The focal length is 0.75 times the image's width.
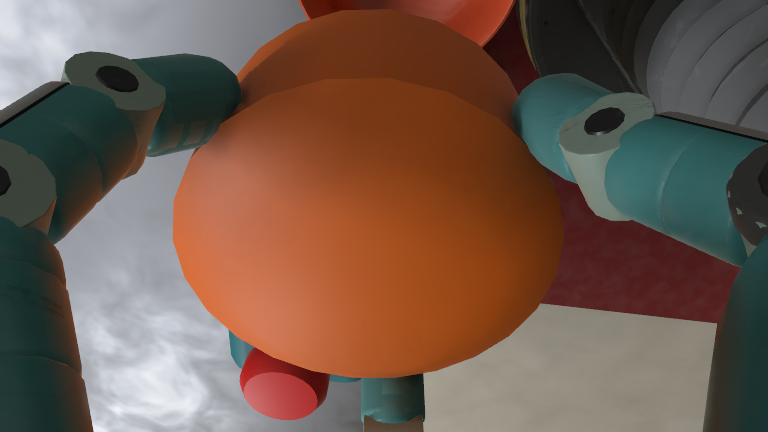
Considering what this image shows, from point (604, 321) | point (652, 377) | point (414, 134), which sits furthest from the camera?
point (652, 377)

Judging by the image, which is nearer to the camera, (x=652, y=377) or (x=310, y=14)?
(x=310, y=14)

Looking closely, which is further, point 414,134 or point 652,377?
point 652,377

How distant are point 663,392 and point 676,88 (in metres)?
1.539

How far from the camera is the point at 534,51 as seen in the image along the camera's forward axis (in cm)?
93.5

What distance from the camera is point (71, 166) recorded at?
81 mm

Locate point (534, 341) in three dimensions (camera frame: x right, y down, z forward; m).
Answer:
(0.435, 0.362, 1.676)

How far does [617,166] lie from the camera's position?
9.1cm

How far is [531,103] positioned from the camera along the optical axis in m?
0.114

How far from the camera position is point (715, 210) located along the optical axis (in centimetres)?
7.6

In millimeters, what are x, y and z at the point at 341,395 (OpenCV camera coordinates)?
(-40, 168, 543)

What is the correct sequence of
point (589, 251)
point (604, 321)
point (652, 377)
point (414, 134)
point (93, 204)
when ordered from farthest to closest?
point (652, 377) > point (604, 321) > point (589, 251) > point (414, 134) > point (93, 204)

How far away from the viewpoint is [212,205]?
4.75 inches

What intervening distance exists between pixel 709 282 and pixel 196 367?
1.387m

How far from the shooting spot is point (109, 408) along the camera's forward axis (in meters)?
0.583

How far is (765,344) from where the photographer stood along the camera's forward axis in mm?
58

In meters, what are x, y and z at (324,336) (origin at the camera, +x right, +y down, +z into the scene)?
(-0.014, 0.029, 0.138)

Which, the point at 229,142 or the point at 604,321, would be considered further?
the point at 604,321

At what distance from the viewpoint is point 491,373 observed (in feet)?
5.803

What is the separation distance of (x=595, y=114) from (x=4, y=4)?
0.384m

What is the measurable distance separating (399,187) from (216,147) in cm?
3.8

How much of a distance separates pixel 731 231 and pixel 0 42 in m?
0.425

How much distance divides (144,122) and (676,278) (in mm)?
1610
